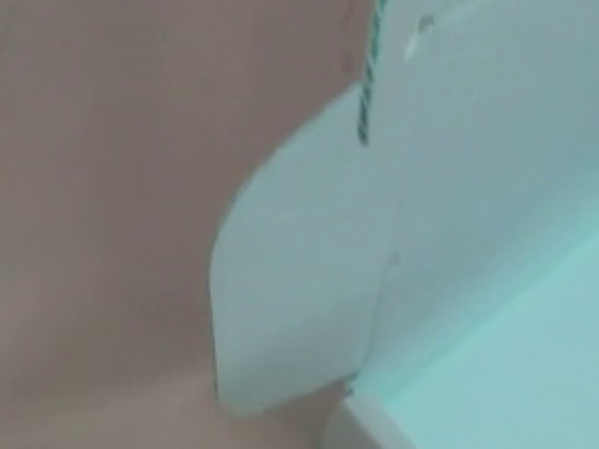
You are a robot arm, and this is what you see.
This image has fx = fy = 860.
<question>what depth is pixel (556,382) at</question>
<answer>24.4 centimeters</answer>
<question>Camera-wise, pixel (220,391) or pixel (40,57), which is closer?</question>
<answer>pixel (220,391)</answer>
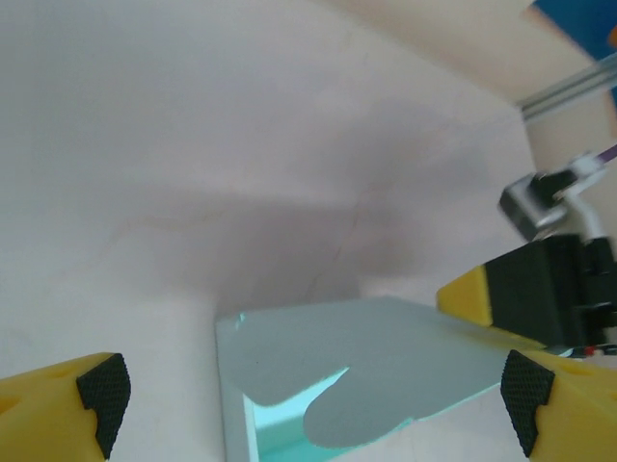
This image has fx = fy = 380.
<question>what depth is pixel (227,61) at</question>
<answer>34.0 centimeters</answer>
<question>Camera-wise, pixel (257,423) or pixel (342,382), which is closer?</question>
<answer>pixel (342,382)</answer>
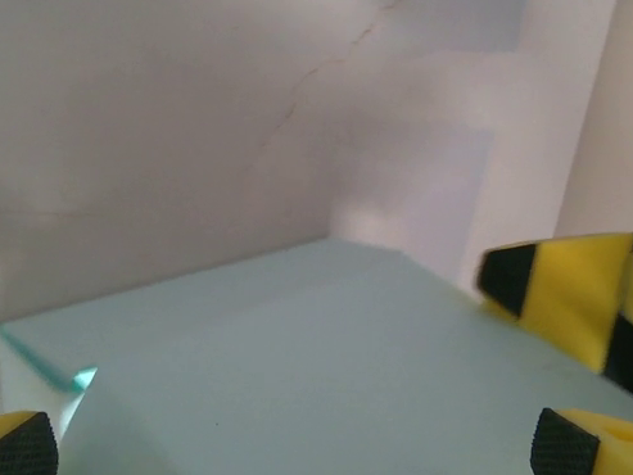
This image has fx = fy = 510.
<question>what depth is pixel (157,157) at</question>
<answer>15.4 centimeters</answer>
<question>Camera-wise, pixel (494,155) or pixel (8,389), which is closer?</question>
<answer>pixel (8,389)</answer>
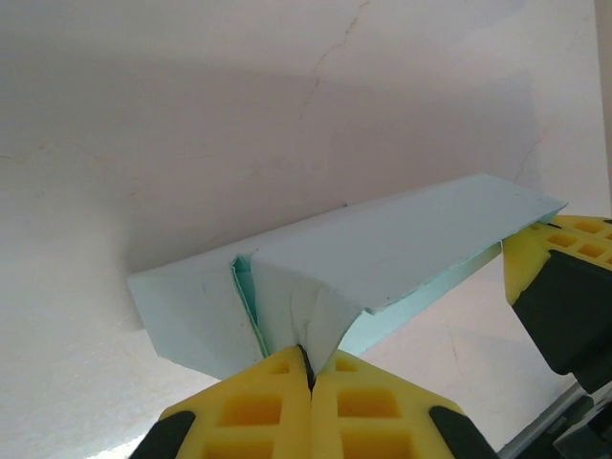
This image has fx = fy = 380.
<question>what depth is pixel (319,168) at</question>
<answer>25.6 centimeters</answer>
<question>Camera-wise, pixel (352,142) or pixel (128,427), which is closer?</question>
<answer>pixel (128,427)</answer>
